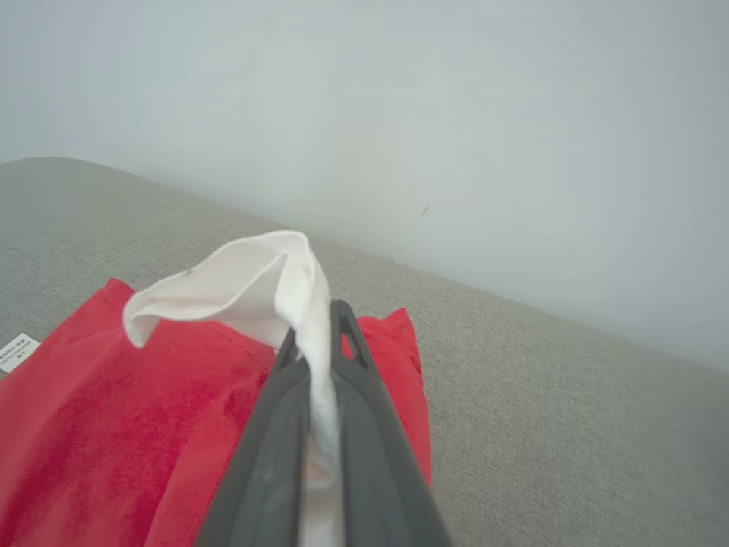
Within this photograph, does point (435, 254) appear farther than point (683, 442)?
Yes

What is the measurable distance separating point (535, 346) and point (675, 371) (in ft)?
0.404

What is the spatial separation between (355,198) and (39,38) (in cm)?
61.6

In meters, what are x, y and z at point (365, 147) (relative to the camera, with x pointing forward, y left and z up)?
(0.462, -0.001, 0.157)

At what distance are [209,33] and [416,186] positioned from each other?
0.330 metres

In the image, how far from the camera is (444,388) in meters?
0.249

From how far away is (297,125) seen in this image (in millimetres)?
479

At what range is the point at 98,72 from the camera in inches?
21.68

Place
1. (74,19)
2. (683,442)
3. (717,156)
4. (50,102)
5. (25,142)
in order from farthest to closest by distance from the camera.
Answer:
(25,142) → (50,102) → (74,19) → (717,156) → (683,442)

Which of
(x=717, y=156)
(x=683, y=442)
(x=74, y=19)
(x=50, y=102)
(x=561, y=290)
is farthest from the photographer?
(x=50, y=102)

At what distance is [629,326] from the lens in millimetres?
463

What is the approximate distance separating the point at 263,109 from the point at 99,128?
36.0 cm

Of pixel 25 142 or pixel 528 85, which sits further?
pixel 25 142

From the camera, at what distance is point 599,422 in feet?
0.824

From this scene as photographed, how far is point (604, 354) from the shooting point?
32.1 cm

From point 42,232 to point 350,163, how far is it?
339mm

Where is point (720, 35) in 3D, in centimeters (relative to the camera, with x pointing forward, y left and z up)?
(30.8, -29.4, 19.7)

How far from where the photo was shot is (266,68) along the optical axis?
0.454 meters

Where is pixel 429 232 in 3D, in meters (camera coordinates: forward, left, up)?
(0.492, -0.083, 0.054)

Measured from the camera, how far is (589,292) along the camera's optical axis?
0.459 metres

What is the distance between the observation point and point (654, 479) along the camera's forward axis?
224mm

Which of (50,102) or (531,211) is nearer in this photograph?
(531,211)

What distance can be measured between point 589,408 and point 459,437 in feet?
0.342
